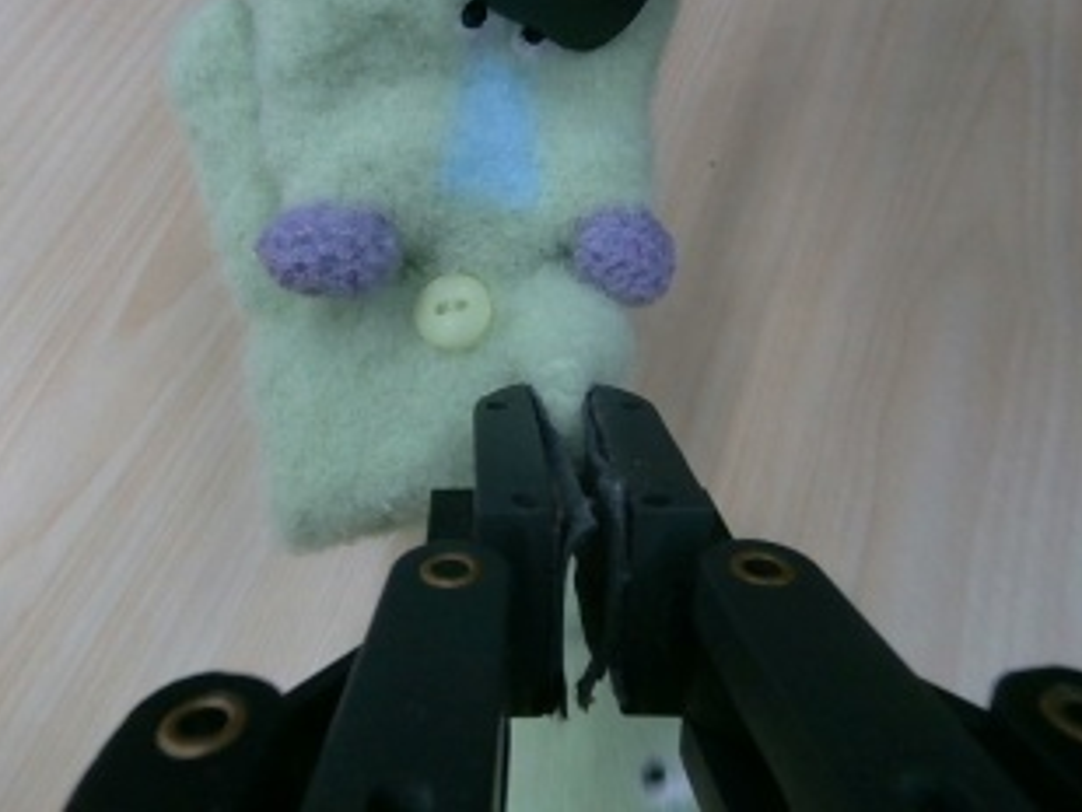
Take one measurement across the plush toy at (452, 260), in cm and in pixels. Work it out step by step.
Actual span: about 5.7 cm
Endpoints: (229, 260), (670, 260)
Apparent span = 670 - 229 = 441 px
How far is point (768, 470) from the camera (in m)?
0.164
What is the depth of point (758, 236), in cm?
18.7
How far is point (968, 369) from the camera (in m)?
0.168
